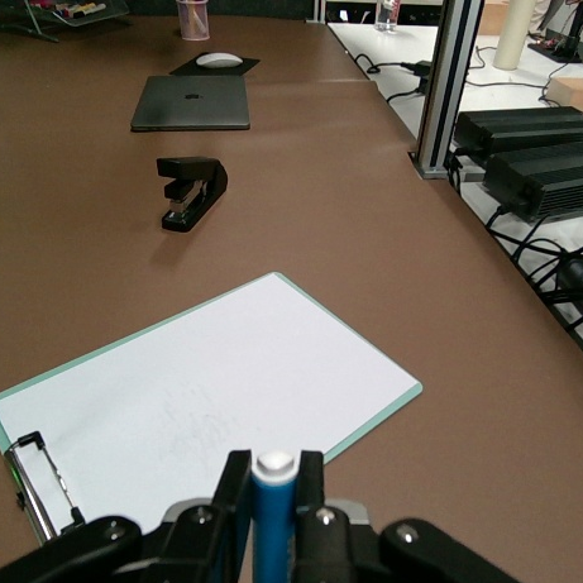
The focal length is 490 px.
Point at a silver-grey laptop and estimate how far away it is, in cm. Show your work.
Location: (173, 101)
Edge pixels: (138, 103), (246, 102)
Apparent size = √((246 - 138)² + (103 - 102)²) = 108 px
Real size ≈ 21.4 cm
Depth = focal length × real size / apparent size = 490 × 21.4 / 108 = 97.1 cm
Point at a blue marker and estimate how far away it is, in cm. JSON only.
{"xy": [275, 471], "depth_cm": 14.3}
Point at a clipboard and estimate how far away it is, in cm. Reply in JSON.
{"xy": [254, 369], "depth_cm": 44.4}
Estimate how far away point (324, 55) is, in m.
1.353
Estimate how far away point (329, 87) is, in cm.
111.7
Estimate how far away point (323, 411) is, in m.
0.411
